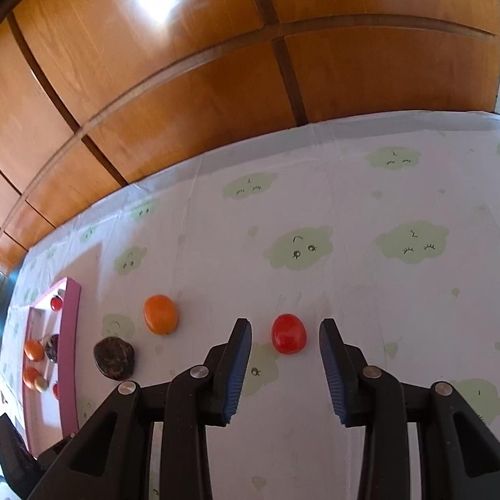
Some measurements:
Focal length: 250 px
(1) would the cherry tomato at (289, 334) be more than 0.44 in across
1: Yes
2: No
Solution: 1: Yes
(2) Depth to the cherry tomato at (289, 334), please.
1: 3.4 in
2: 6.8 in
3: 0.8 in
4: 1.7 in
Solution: 2: 6.8 in
